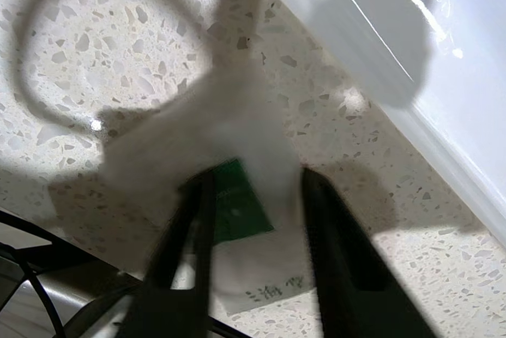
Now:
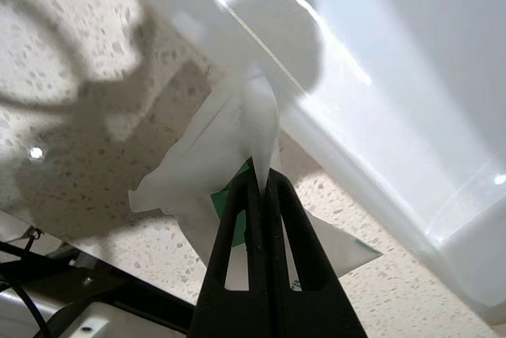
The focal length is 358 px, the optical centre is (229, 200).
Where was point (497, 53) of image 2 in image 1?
out of view
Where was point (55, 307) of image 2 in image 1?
[84, 299]
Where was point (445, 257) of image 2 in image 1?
out of view
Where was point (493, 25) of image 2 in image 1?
out of view
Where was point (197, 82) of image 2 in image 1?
[253, 30]
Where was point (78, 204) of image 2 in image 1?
[87, 201]
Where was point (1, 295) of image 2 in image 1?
[27, 283]
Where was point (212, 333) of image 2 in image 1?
on the gripper
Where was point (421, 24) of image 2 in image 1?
out of view
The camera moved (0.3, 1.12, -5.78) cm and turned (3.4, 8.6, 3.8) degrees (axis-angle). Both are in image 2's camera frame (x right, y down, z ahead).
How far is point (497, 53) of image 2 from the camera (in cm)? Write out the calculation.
Same point in image 1: out of view, so can't triangulate
Estimated depth ≈ 34.0 cm
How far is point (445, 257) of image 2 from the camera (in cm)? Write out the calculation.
Same point in image 1: out of view, so can't triangulate
Estimated depth ≈ 43.4 cm
